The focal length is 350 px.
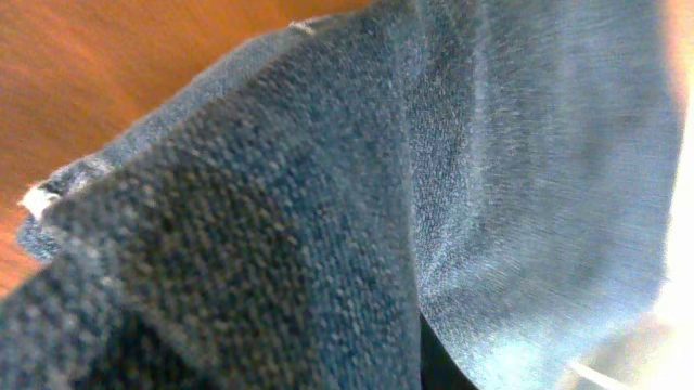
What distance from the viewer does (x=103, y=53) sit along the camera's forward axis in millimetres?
90

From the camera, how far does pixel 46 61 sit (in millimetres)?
84

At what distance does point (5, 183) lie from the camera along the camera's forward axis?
85 millimetres

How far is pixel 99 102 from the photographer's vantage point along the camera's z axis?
3.61 inches

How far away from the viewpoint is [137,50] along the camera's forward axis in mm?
94

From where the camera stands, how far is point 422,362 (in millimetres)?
61
